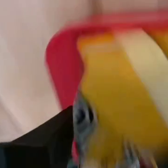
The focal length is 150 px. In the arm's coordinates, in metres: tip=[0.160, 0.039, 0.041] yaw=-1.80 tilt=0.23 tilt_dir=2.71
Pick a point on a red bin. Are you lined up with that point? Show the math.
Red bin: pixel (58, 51)
Going straight down, the gripper lands at: (108, 73)
Error right in the picture ~ -0.045 m
Error up in the picture ~ 0.026 m
Picture right, in the arm's axes = (cos(yaw), sin(yaw)) = (cos(-1.80), sin(-1.80)) = (-0.227, -0.974)
Picture up, in the arm's axes = (-sin(yaw), cos(yaw)) = (0.974, -0.227)
Move = error right * picture right + error up * picture up = -0.045 * (-0.227, -0.974) + 0.026 * (0.974, -0.227) = (0.036, 0.038) m
Goal = tip + move = (0.160, 0.039) + (0.036, 0.038) = (0.196, 0.077) m
Distance to move = sqrt(0.036**2 + 0.038**2) = 0.052 m
Lined up (within 0.02 m)? 0.052 >= 0.02, so no
